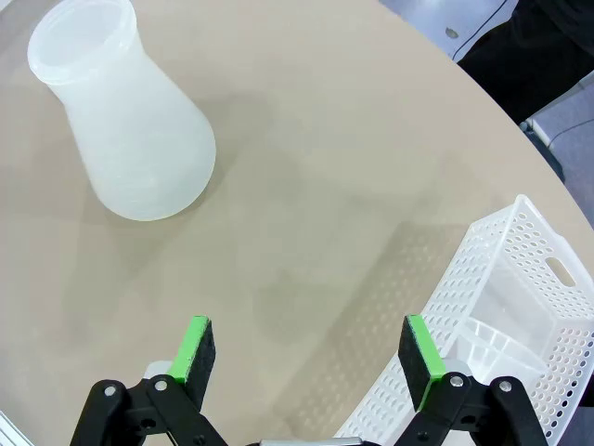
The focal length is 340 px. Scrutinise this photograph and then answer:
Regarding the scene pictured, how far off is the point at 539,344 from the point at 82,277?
0.472 meters

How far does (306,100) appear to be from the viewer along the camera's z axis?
11.31 inches

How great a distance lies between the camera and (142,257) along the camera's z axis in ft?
0.810

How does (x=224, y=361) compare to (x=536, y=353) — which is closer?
(x=224, y=361)

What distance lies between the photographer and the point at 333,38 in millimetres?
302

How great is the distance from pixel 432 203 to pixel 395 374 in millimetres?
156

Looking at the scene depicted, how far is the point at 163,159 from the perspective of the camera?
0.624ft

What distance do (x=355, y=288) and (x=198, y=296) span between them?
127 mm

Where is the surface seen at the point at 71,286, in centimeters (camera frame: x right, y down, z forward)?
(-18.7, 4.7, 23.2)

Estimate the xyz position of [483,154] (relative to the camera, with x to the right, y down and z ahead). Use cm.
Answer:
(19.8, -8.1, 31.8)

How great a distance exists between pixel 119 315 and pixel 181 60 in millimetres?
229

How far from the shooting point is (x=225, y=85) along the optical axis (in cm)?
27.6

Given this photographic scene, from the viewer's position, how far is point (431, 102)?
31.3cm

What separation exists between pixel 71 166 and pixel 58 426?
235 millimetres

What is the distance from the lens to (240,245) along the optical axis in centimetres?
26.2

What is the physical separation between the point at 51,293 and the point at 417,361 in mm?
278

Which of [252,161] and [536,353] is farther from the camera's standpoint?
[536,353]

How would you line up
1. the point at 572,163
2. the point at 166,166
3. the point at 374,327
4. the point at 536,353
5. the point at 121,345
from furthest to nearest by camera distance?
the point at 572,163
the point at 536,353
the point at 374,327
the point at 121,345
the point at 166,166

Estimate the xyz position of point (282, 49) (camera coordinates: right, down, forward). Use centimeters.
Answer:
(-1.5, -17.2, 29.0)

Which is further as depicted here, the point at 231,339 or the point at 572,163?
the point at 572,163

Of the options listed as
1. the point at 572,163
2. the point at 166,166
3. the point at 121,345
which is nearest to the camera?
the point at 166,166

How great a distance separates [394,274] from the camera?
281 millimetres

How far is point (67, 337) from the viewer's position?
22.6cm
